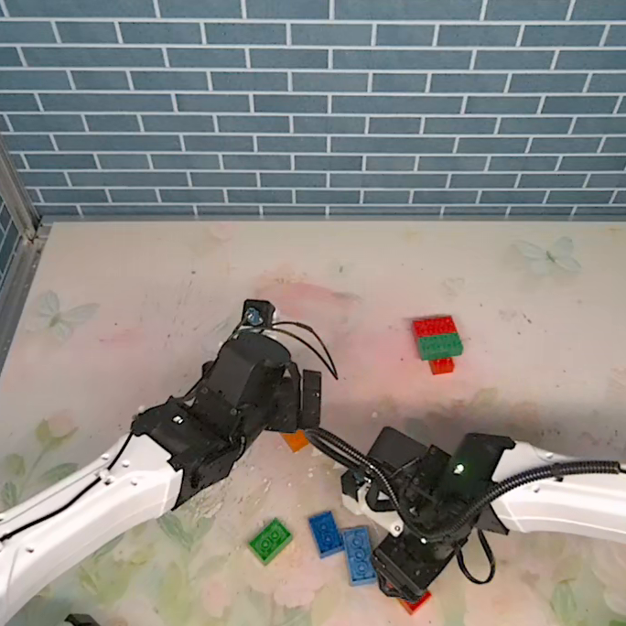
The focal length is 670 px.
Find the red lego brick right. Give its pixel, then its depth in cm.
(437, 327), 103.9 cm
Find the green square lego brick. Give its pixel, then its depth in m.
(268, 543), 0.852 m
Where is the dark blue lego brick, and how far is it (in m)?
(328, 535), 0.856 m
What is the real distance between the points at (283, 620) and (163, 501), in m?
0.347
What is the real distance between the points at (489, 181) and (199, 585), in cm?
80.9
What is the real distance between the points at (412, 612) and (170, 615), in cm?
29.1
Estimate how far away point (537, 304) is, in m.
1.135
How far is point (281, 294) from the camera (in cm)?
114.8
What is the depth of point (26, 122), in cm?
110.4
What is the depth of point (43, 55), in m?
1.011
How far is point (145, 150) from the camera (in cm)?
115.0
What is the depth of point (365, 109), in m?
1.087
